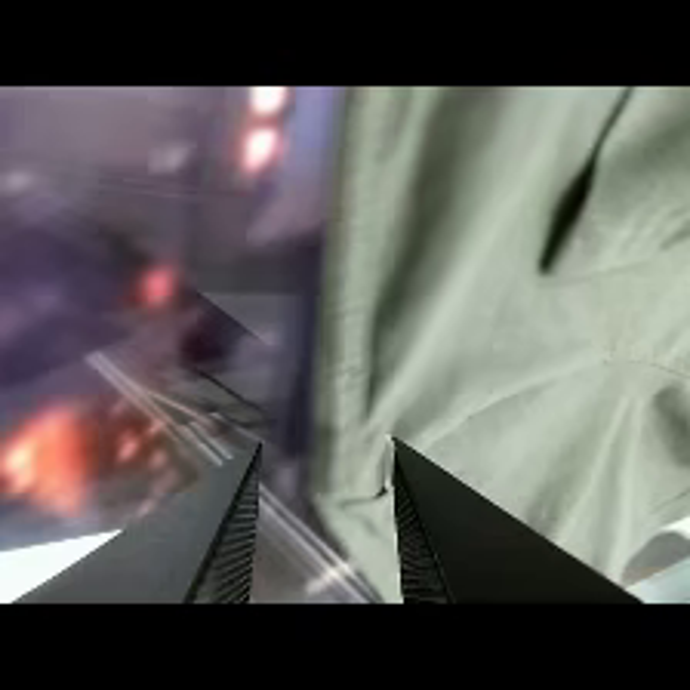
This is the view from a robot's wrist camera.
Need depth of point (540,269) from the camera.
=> I'd estimate 22.5 centimeters.
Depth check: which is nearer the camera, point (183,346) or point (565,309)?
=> Point (183,346) is closer.
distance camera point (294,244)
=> Approximately 16.4 centimeters.
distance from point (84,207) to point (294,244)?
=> About 4.8 centimeters.
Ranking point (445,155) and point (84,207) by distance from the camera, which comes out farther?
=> Probably point (445,155).
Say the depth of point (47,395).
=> Depth: 14.5 centimeters.
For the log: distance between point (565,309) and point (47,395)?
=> It's about 16.7 centimeters.
